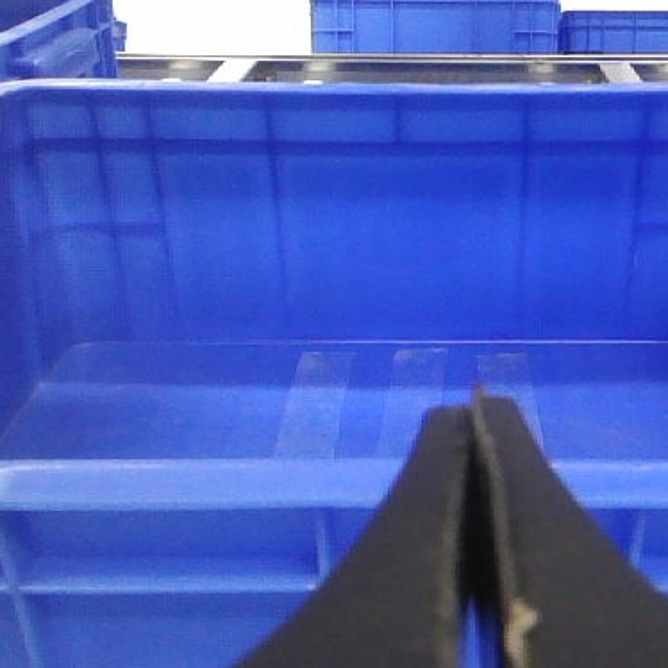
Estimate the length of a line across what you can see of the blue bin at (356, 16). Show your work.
Actual size: about 42.7 cm
Edges: (311, 17), (558, 17)
Size in pixels = 558 - 311 = 247 px
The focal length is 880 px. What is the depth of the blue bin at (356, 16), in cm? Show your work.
Depth = focal length * actual size / size in pixels = 880 * 42.7 / 247 = 152.1 cm
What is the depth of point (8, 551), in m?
0.192
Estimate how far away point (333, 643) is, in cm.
6.5
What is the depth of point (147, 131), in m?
0.476
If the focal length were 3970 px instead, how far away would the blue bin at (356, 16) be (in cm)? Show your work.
Depth = focal length * actual size / size in pixels = 3970 * 42.7 / 247 = 686.3 cm
